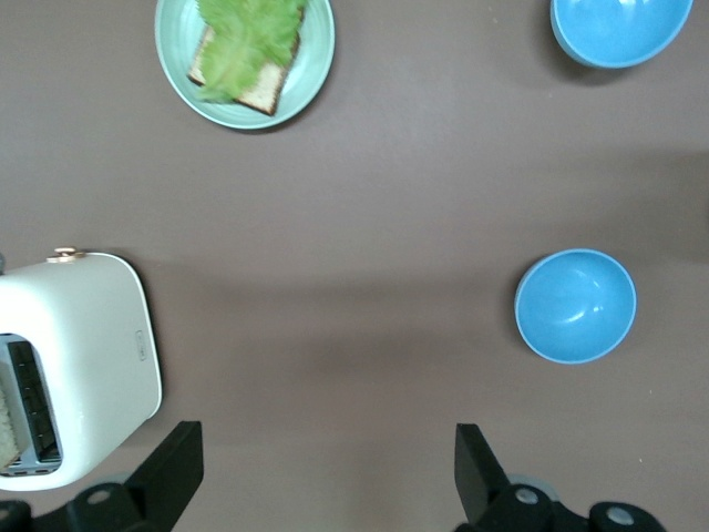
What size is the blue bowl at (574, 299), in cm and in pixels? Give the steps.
True span ~ 13.4 cm
Edge pixels: (576, 249), (576, 362)
Span in the image = 362 - 249 = 113 px
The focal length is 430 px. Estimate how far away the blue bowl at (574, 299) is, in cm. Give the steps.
Depth = focal length * true span / span in the image = 430 * 13.4 / 113 = 51.0 cm
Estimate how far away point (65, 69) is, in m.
0.508
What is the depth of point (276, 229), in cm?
53.4
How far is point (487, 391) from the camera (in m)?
0.564
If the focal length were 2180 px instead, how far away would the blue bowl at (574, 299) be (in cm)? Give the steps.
Depth = focal length * true span / span in the image = 2180 * 13.4 / 113 = 258.5 cm
